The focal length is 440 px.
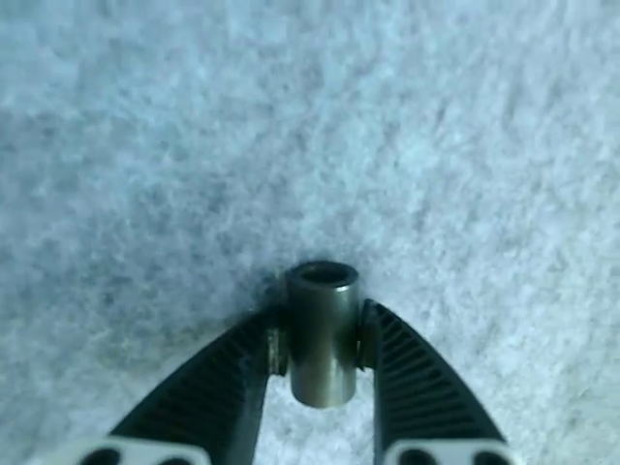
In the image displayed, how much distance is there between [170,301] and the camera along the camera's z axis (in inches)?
4.06

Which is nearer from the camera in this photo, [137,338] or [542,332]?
[137,338]

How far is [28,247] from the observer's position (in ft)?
0.29

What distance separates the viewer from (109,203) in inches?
3.64

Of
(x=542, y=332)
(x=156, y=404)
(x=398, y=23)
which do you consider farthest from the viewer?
(x=542, y=332)

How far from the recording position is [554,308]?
158mm

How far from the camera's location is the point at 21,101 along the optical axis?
8.2 centimetres

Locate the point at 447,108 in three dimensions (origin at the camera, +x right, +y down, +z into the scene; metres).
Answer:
(0.034, -0.034, 0.118)

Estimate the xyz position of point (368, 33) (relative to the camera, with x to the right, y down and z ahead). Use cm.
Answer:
(1.1, -4.7, 10.4)

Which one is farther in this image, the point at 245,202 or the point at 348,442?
the point at 348,442

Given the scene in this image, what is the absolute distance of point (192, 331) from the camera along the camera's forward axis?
0.352ft

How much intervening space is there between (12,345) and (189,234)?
1.70 inches

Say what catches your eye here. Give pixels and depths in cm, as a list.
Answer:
- dark metal sleeve (324,339): 10.4 cm

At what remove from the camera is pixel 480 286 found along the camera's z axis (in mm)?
140

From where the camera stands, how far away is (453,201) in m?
0.13

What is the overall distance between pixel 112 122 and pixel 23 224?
0.089 feet

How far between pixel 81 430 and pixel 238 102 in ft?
0.28

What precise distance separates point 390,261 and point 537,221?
0.180 feet
